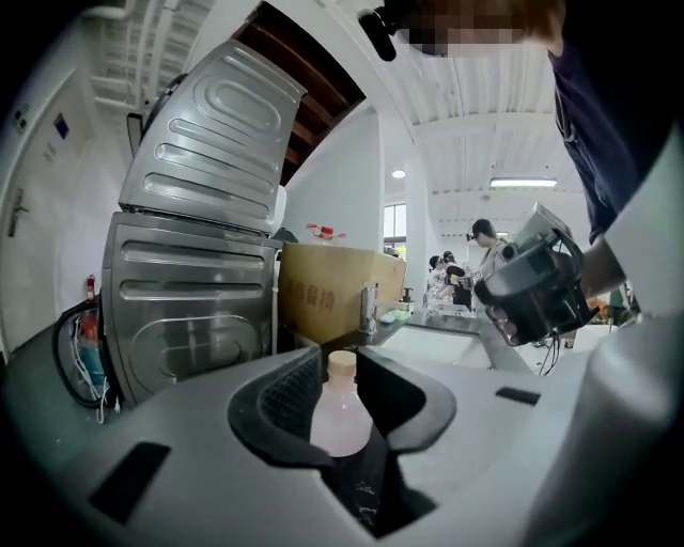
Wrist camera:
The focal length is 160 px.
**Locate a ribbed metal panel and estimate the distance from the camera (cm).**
(197, 229), 34.1cm

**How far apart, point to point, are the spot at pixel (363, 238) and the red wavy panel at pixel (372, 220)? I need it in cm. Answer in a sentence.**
This photo doesn't show any red wavy panel.

